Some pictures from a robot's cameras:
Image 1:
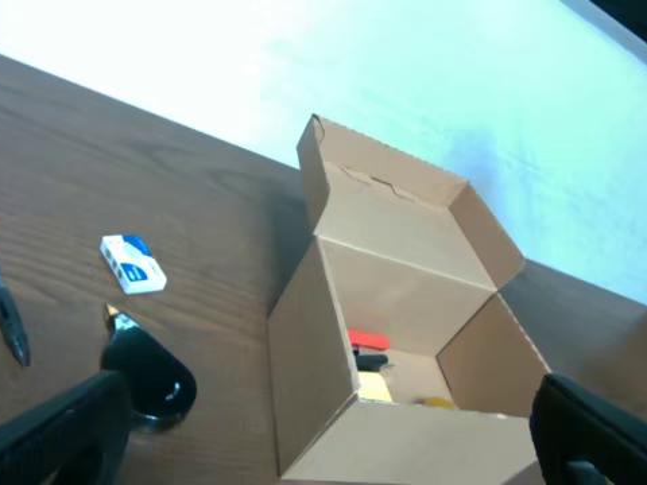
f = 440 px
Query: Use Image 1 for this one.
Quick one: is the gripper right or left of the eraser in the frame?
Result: right
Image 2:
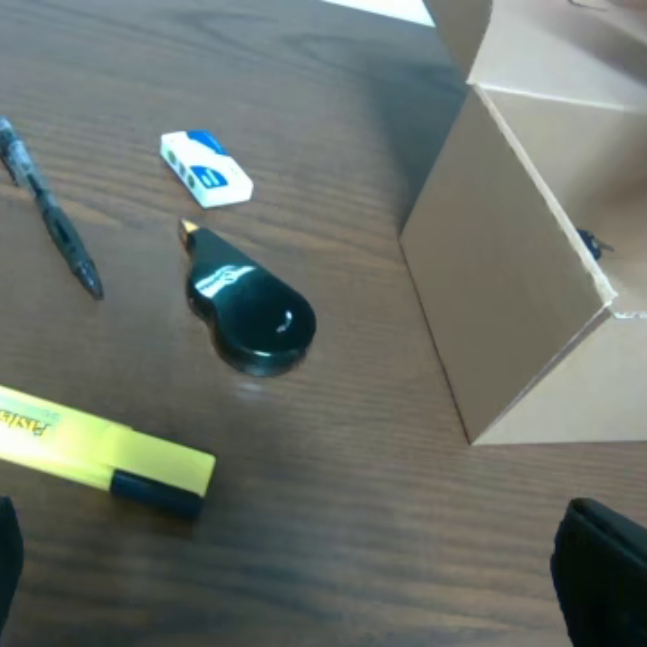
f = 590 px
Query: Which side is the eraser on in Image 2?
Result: left
